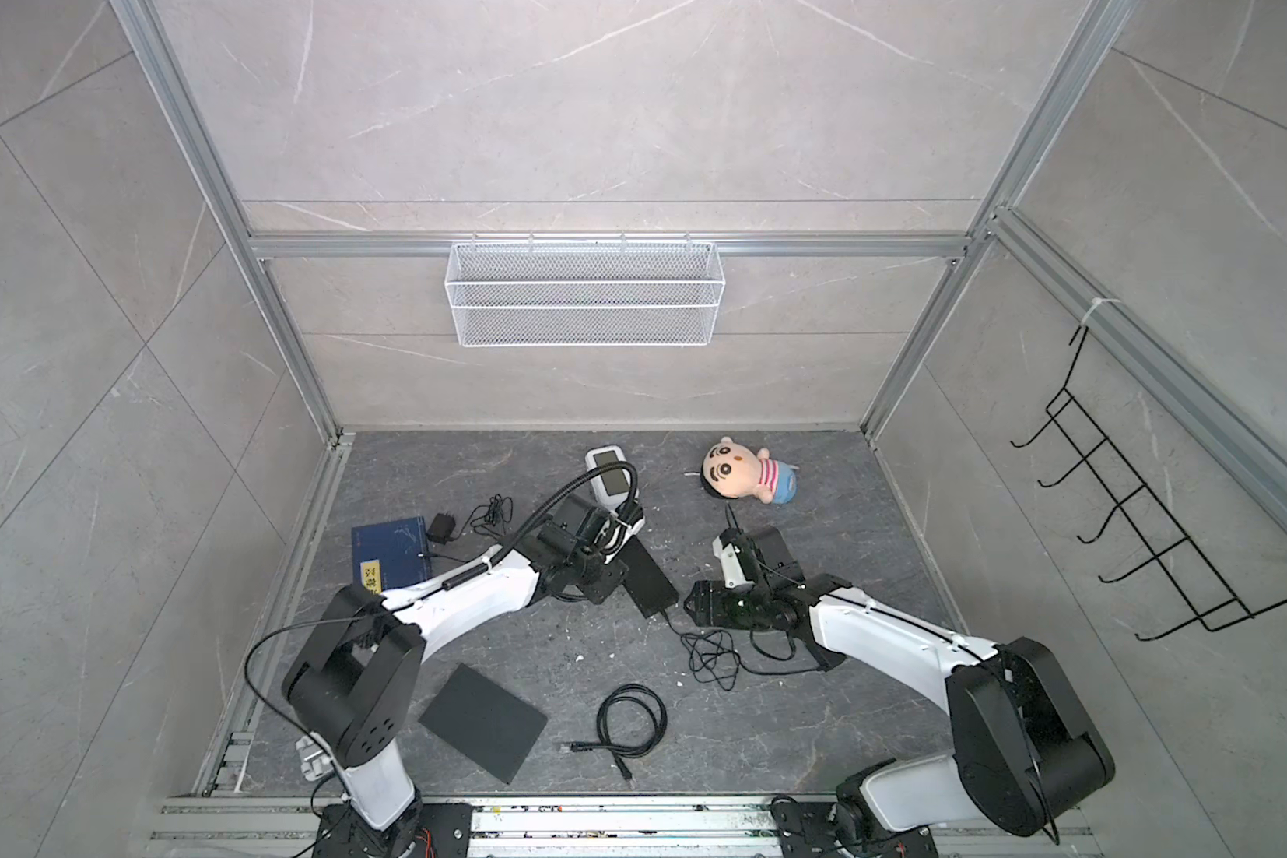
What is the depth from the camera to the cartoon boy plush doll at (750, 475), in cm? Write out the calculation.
Physical size ≈ 18.2 cm
Edges: (703, 461), (798, 489)
Apparent size = √((798 − 703)² + (489 − 461)²) = 99 px
Focal length ≈ 570 px
Distance = focal length × physical size ÷ apparent size = 570 × 18.2 ÷ 99 = 104.8 cm
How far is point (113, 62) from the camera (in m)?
0.689
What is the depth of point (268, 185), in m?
0.877
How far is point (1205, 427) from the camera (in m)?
0.590
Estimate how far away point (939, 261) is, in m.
0.981
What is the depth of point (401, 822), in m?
0.651
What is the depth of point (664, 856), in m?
0.740
